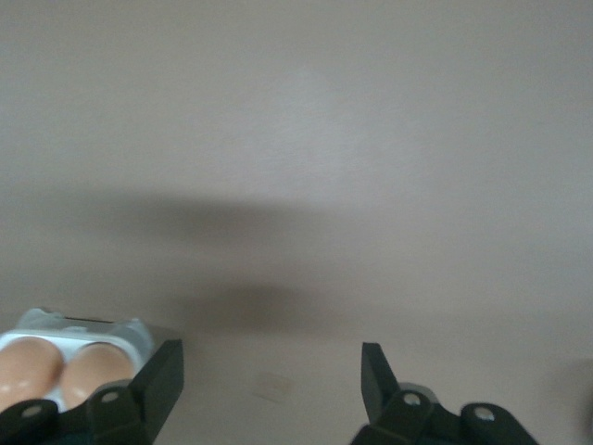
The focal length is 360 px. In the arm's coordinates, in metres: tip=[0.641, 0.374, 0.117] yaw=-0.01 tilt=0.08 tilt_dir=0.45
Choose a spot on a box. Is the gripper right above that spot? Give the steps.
Box: at (80, 336)
Where the gripper would land: (273, 286)
Offset right in the image ≈ -0.136 m
Offset up in the image ≈ -0.024 m
Image right, in the arm's axes = (cos(yaw), sin(yaw)) = (cos(-0.01), sin(-0.01)) = (1.000, -0.010)
Image up, in the arm's axes = (-sin(yaw), cos(yaw)) = (0.010, 1.000)
Move = offset right × image right + offset up × image up = -0.136 × (1.000, -0.010) + (-0.024) × (0.010, 1.000) = (-0.136, -0.023) m
New position = tip + move = (0.641, 0.374) + (-0.136, -0.023) = (0.505, 0.351) m
Distance to move = √((-0.136)² + (-0.023)²) = 0.138 m
Lined up (within 0.02 m)? 0.138 ≥ 0.02, so no
